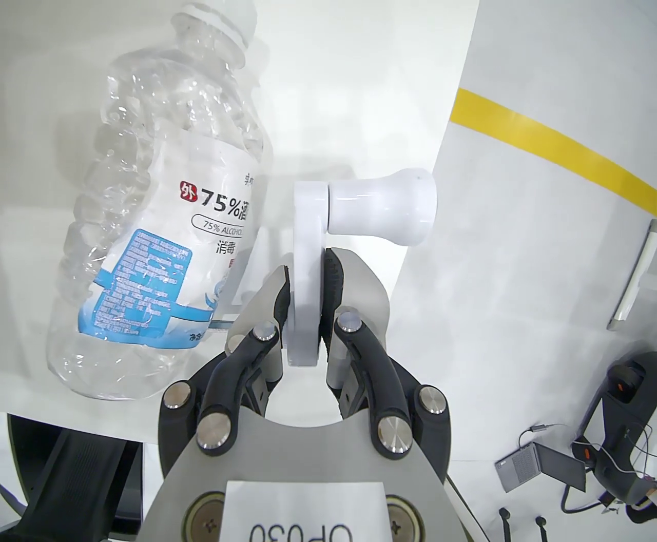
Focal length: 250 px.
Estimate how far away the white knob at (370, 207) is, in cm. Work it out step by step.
True size ≈ 4.5 cm
Endpoints: (329, 207), (436, 207)
Size in the image = 436 − 329 = 107 px
Distance = focal length × true size ÷ size in the image = 250 × 4.5 ÷ 107 = 10.5 cm
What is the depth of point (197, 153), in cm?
9.4
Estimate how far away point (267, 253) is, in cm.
14.8
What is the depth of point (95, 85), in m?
0.120
